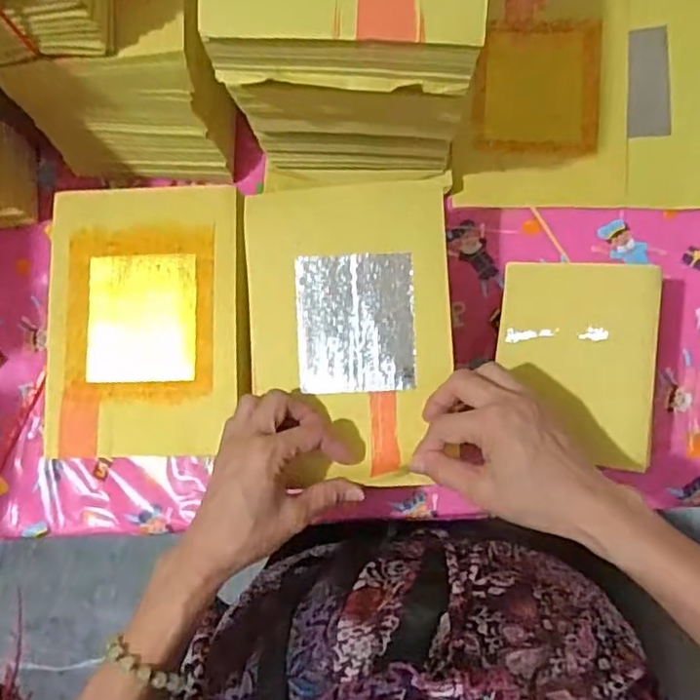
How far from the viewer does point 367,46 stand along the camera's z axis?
35.9 centimetres

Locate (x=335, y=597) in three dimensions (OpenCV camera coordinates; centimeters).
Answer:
(-1.0, 17.5, 44.7)

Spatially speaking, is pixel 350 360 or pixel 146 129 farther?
pixel 146 129

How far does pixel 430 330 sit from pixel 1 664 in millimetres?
1355

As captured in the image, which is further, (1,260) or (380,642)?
(1,260)

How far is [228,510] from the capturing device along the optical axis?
40.6 centimetres

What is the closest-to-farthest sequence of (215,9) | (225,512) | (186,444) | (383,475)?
(215,9), (225,512), (383,475), (186,444)

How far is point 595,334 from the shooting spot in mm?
492

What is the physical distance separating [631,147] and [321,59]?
1.182ft

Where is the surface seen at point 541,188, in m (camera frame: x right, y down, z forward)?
(0.182, -0.153, 0.597)

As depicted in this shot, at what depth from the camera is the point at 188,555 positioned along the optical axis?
0.395 m

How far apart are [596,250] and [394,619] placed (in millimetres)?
384

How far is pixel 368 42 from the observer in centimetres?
35.6

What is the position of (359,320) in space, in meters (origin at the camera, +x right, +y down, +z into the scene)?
(0.007, -0.023, 0.488)

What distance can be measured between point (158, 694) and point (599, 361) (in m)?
0.383

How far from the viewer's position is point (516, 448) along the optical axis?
0.386 m

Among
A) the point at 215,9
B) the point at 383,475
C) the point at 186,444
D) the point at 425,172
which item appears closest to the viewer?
the point at 215,9

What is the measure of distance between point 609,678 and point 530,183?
418mm

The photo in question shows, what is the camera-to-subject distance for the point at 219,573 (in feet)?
1.294

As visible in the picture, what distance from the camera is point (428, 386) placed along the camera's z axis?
0.478 metres

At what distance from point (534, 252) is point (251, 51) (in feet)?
1.091

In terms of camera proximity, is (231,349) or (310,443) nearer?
(310,443)

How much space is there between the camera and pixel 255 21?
356 mm
